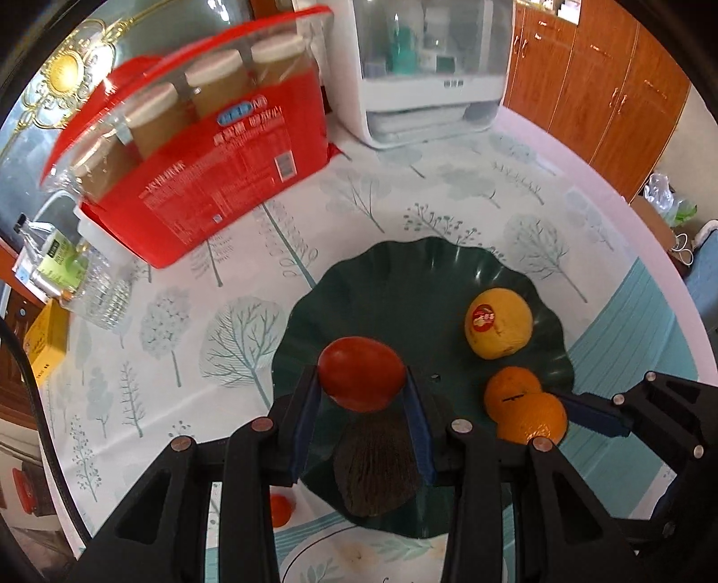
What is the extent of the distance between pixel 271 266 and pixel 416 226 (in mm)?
155

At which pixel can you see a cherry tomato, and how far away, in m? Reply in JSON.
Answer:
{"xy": [281, 511], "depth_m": 0.157}

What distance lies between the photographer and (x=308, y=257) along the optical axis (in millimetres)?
270

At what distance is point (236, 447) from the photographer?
0.215 feet

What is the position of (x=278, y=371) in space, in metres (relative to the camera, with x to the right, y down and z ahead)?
(-0.060, 0.051, 0.198)

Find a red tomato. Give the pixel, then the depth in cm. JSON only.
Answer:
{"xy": [361, 373], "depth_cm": 10.5}

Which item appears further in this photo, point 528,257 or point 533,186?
point 533,186

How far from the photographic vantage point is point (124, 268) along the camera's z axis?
11.87 inches

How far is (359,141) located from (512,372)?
35.6cm

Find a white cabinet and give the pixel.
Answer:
(426, 67)

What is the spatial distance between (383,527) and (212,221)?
341mm

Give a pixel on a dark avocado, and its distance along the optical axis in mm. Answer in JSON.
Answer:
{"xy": [377, 462], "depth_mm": 138}

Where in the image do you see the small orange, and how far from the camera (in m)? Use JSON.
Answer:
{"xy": [512, 388], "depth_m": 0.164}

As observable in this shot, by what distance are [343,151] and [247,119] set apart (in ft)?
0.553

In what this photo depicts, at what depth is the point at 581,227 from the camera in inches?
10.22

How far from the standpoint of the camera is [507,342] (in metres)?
0.171

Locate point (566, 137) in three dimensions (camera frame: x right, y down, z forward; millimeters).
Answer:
(1291, -1029, 1093)

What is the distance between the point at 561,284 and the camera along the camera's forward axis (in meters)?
0.231

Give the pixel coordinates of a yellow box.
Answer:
(43, 345)

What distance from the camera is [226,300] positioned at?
10.18 inches

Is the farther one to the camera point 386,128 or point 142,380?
point 386,128

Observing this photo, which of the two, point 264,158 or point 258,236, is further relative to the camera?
point 258,236

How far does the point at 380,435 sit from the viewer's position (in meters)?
0.145
